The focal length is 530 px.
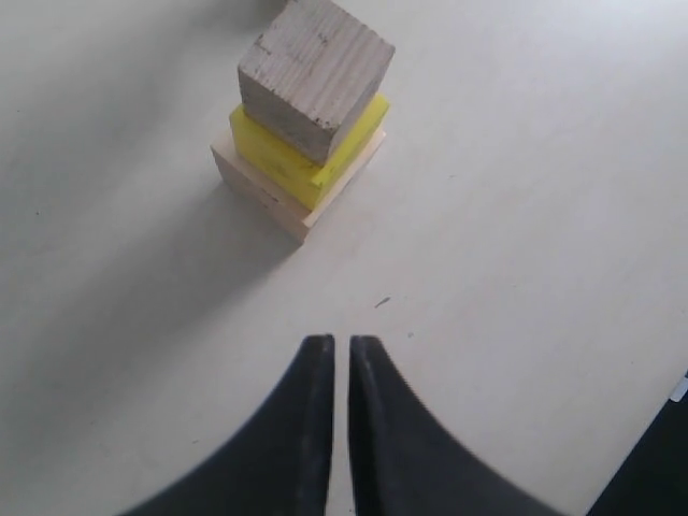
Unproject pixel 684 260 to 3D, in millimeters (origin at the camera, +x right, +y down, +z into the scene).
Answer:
(280, 22, 437)

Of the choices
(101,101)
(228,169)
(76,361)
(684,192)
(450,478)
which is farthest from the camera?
(684,192)

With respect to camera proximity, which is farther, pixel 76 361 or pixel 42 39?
pixel 42 39

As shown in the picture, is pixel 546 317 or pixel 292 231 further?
pixel 546 317

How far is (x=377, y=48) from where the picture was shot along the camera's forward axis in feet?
0.741

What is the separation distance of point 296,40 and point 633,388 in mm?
372

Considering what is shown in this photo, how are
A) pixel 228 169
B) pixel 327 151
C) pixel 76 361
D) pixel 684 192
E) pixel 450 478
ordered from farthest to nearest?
1. pixel 684 192
2. pixel 76 361
3. pixel 228 169
4. pixel 327 151
5. pixel 450 478

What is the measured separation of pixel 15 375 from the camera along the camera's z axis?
0.364 metres

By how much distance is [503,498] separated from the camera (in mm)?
62

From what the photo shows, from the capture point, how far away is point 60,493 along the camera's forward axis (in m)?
0.356

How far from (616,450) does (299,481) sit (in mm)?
425

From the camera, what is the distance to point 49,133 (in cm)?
39.2

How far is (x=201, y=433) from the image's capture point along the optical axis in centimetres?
37.2

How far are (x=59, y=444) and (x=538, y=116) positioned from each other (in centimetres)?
43.4

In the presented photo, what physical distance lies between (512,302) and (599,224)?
3.92 inches

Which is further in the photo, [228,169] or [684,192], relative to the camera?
[684,192]

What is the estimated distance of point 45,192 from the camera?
385 millimetres

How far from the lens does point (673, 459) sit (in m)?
0.414

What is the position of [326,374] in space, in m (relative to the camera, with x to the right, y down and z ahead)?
(-0.003, 0.026, 0.097)

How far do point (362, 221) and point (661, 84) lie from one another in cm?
28.9

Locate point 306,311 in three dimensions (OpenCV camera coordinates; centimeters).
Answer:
(-2.6, 5.8, 39.4)

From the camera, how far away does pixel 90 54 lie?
15.93 inches

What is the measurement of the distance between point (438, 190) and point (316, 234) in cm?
10.4
